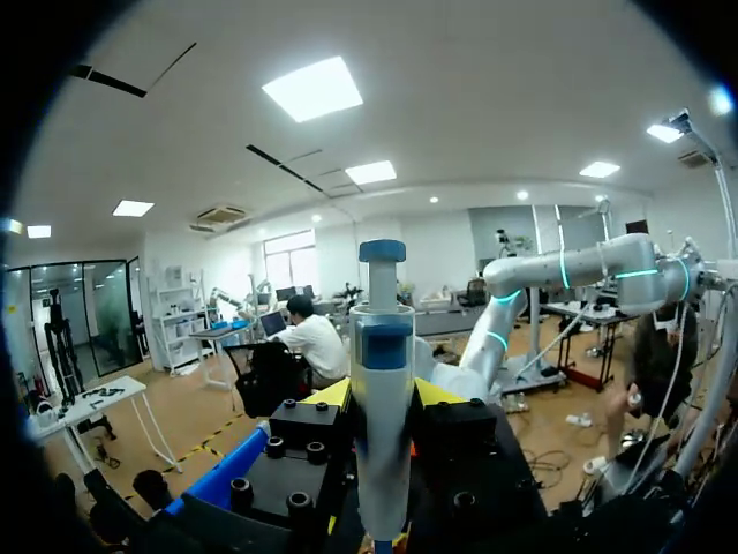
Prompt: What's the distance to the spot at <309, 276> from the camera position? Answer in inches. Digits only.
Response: 229.0

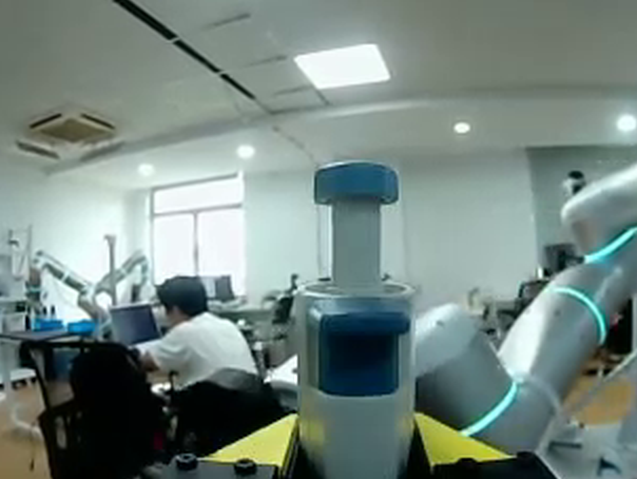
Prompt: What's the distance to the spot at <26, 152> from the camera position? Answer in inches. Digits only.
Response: 168.7

